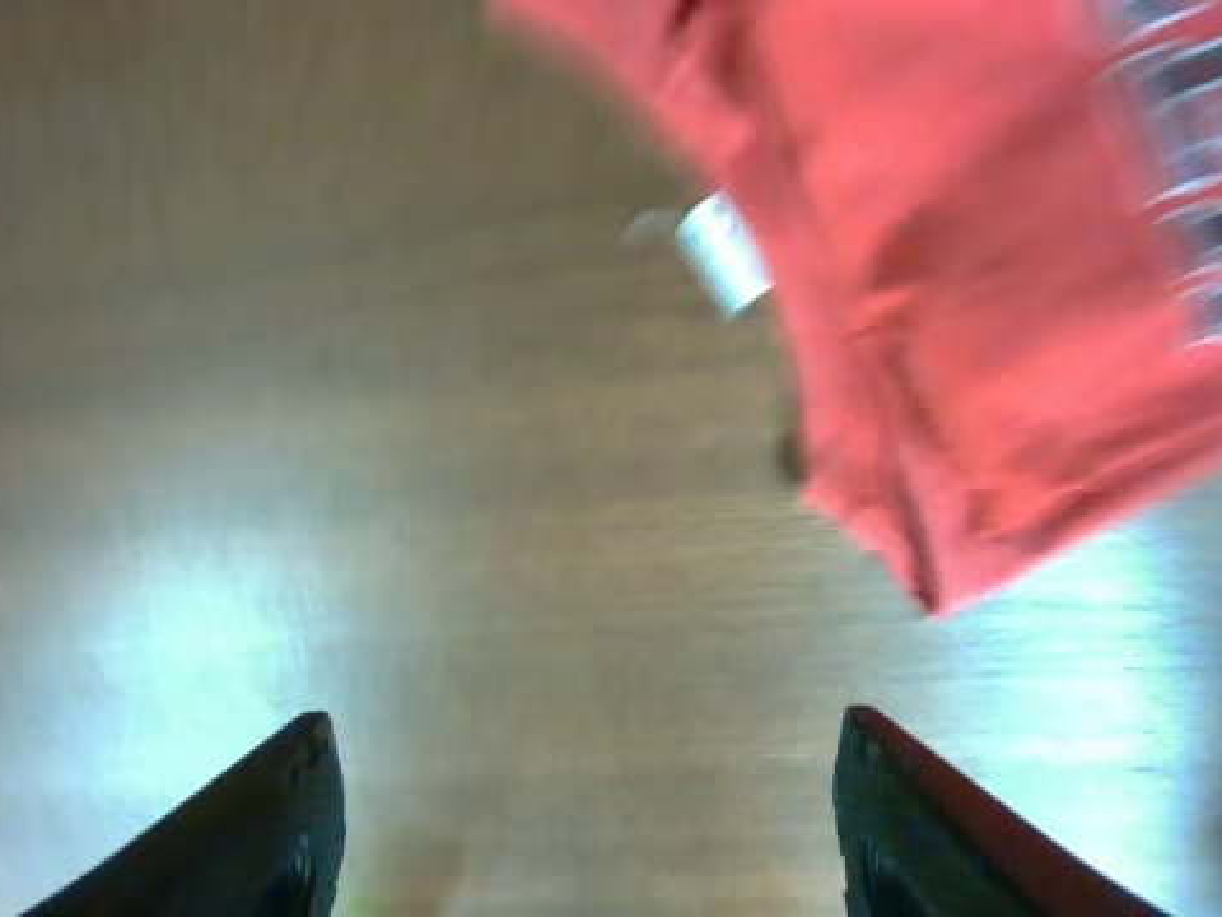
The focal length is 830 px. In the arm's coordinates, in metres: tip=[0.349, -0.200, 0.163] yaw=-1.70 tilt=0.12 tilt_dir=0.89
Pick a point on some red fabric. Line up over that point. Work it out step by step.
Red fabric: pixel (912, 128)
Where the gripper would land: (652, 354)
Gap right in the picture ≈ 0.061 m
Gap up in the picture ≈ 0.066 m
Picture right, in the arm's axes = (cos(yaw), sin(yaw)) = (cos(-1.70), sin(-1.70)) = (-0.129, -0.992)
Picture up, in the arm's axes = (-sin(yaw), cos(yaw)) = (0.992, -0.129)
Move = gap right × picture right + gap up × picture up = 0.061 × (-0.129, -0.992) + 0.066 × (0.992, -0.129) = (0.058, -0.069) m
Goal = tip + move = (0.349, -0.200) + (0.058, -0.069) = (0.407, -0.269) m
Distance to move = √(0.058² + (-0.069)²) = 0.090 m
Lined up before moving (within 0.02 m)? 0.090 ≥ 0.02, so no
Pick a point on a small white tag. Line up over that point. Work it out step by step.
Small white tag: pixel (714, 238)
Where the gripper would land: (652, 354)
Gap right in the picture ≈ 0.017 m
Gap up in the picture ≈ 0.035 m
Picture right, in the arm's axes = (cos(yaw), sin(yaw)) = (cos(-1.70), sin(-1.70)) = (-0.129, -0.992)
Picture up, in the arm's axes = (-sin(yaw), cos(yaw)) = (0.992, -0.129)
Move = gap right × picture right + gap up × picture up = 0.017 × (-0.129, -0.992) + 0.035 × (0.992, -0.129) = (0.033, -0.021) m
Goal = tip + move = (0.349, -0.200) + (0.033, -0.021) = (0.382, -0.221) m
Distance to move = √(0.033² + (-0.021)²) = 0.039 m
Lined up before moving (within 0.02 m)? 0.039 ≥ 0.02, so no
